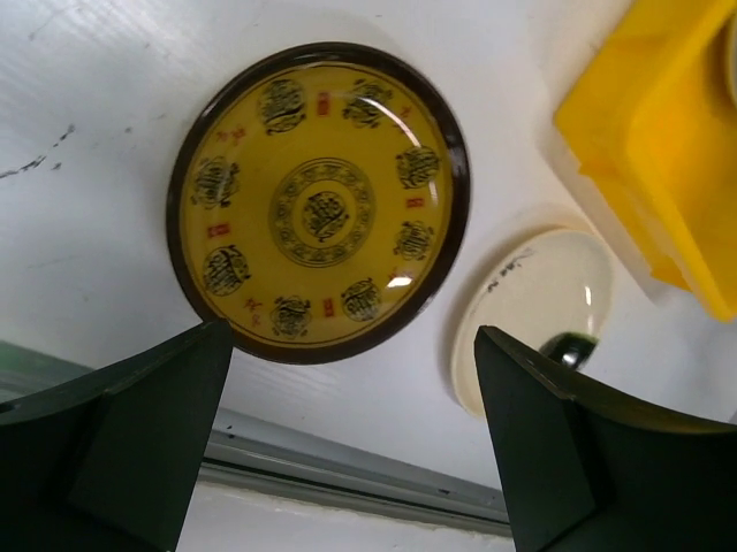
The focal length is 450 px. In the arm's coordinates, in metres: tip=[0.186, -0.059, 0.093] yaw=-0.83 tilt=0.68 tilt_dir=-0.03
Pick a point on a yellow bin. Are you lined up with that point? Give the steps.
Yellow bin: pixel (648, 117)
Spot straight below the gripper: (270, 254)
Offset right in the image ~ 0.176 m
Offset up in the image ~ 0.061 m
Image right, in the arm's axes = (cos(yaw), sin(yaw)) = (cos(-0.83), sin(-0.83)) = (0.675, -0.738)
Image up, in the arm's axes = (-sin(yaw), cos(yaw)) = (0.738, 0.675)
Move = offset right * image right + offset up * image up = 0.176 * (0.675, -0.738) + 0.061 * (0.738, 0.675) = (0.164, -0.089) m
Target = tip + move = (0.186, -0.059) + (0.164, -0.089) = (0.350, -0.148) m
Length of the move = sqrt(0.164**2 + (-0.089)**2) = 0.187 m
Lined up (within 0.02 m)? 0.187 >= 0.02, so no
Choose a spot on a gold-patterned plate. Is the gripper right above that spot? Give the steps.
Gold-patterned plate: pixel (318, 204)
Spot straight below the gripper: (270, 254)
Offset right in the image ~ 0.024 m
Offset up in the image ~ 0.022 m
Image right, in the arm's axes = (cos(yaw), sin(yaw)) = (cos(-0.83), sin(-0.83)) = (0.675, -0.738)
Image up, in the arm's axes = (-sin(yaw), cos(yaw)) = (0.738, 0.675)
Move = offset right * image right + offset up * image up = 0.024 * (0.675, -0.738) + 0.022 * (0.738, 0.675) = (0.032, -0.003) m
Target = tip + move = (0.186, -0.059) + (0.032, -0.003) = (0.218, -0.062) m
Length of the move = sqrt(0.032**2 + (-0.003)**2) = 0.032 m
Lined up (within 0.02 m)? 0.032 >= 0.02, so no
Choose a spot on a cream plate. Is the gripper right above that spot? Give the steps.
Cream plate: pixel (548, 290)
Spot straight below the gripper: (270, 254)
Offset right in the image ~ 0.201 m
Offset up in the image ~ -0.062 m
Image right, in the arm's axes = (cos(yaw), sin(yaw)) = (cos(-0.83), sin(-0.83)) = (0.675, -0.738)
Image up, in the arm's axes = (-sin(yaw), cos(yaw)) = (0.738, 0.675)
Move = offset right * image right + offset up * image up = 0.201 * (0.675, -0.738) + (-0.062) * (0.738, 0.675) = (0.090, -0.190) m
Target = tip + move = (0.186, -0.059) + (0.090, -0.190) = (0.276, -0.249) m
Length of the move = sqrt(0.090**2 + (-0.190)**2) = 0.210 m
Lined up (within 0.02 m)? 0.210 >= 0.02, so no
